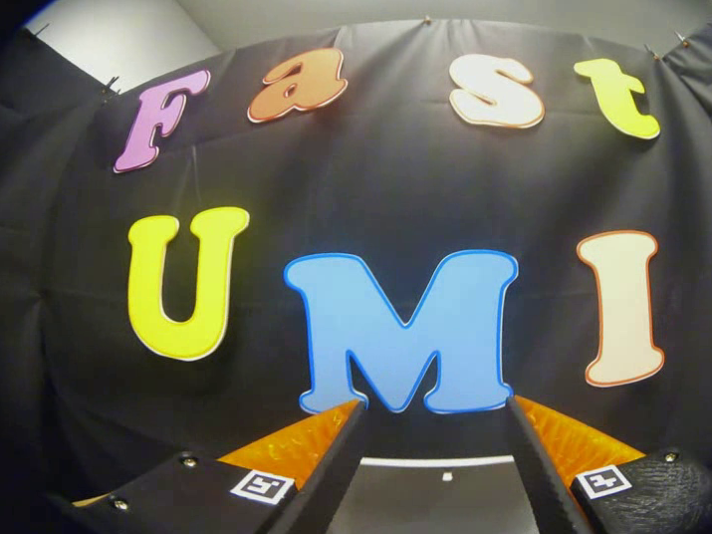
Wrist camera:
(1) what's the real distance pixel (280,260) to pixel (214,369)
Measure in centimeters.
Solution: 24.3 cm
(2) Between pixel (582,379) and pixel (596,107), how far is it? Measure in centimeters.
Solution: 64.5 cm
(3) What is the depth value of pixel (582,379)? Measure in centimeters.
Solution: 38.4 cm
